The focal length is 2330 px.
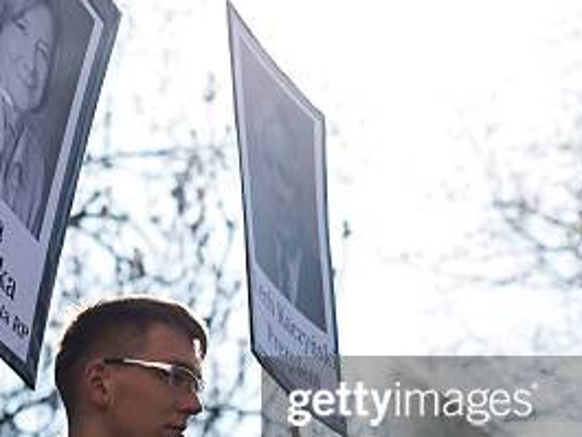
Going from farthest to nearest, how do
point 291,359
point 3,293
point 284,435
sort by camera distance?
point 284,435, point 291,359, point 3,293

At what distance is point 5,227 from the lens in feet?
15.6

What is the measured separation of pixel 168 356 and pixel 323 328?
1176 mm

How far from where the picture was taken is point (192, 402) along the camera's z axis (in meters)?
4.98

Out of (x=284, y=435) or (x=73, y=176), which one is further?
(x=284, y=435)

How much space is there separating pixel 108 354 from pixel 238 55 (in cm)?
116

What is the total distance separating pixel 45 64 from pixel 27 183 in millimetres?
282

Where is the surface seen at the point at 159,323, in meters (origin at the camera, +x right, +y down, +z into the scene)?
(-0.29, 0.23, 5.04)

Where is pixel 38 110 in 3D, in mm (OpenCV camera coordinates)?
(-541, -231, 4966)

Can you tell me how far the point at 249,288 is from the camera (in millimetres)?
5593

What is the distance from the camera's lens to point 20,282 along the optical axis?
482 centimetres

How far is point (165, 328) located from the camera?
199 inches

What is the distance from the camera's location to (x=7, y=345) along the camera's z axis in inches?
185

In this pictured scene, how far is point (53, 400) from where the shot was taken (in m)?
12.4

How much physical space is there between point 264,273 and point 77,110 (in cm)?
80

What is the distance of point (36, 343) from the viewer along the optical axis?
191 inches

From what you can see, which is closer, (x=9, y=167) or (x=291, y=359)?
(x=9, y=167)

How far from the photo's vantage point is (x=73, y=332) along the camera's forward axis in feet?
16.7

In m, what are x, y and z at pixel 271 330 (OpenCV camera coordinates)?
(-0.05, 0.27, 5.70)

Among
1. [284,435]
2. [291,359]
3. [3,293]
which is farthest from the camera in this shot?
[284,435]

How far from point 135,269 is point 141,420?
24.8 feet

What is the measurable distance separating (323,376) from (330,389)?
0.15 feet

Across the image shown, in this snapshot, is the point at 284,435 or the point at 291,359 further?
the point at 284,435
